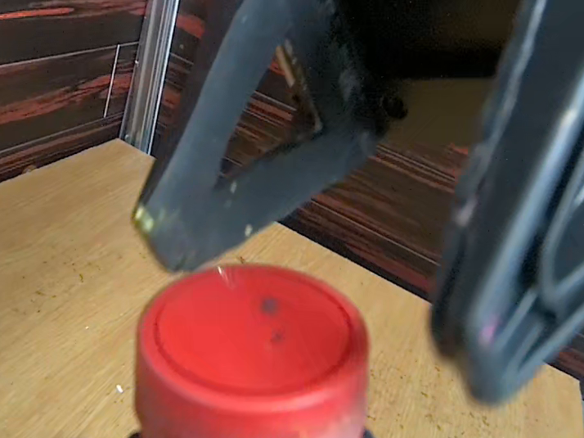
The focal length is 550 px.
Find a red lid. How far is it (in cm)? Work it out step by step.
Location: (227, 376)
Edges: (136, 376), (365, 384)
Apparent size = √((365 − 136)² + (384 − 376)²) = 229 px
Physical size ≈ 2.9 cm
Distance from the camera = focal length × physical size ÷ apparent size = 550 × 2.9 ÷ 229 = 7.0 cm
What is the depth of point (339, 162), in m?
0.140
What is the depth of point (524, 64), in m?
0.074
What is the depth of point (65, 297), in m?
0.539
